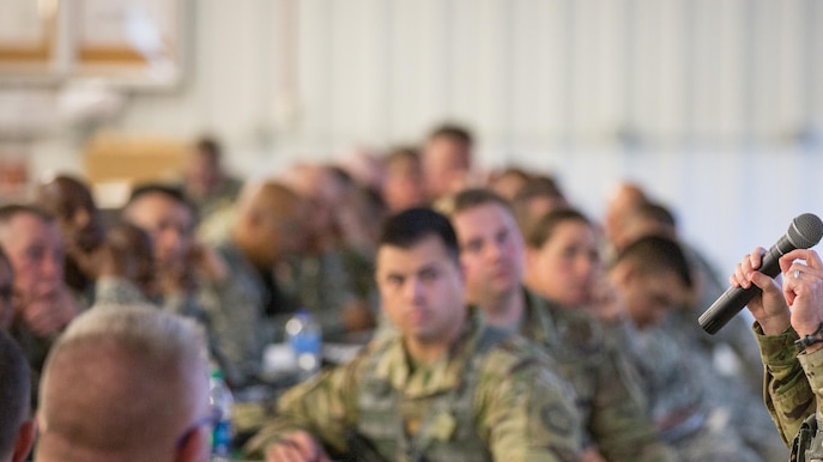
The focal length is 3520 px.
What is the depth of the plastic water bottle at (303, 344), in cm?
1322.7
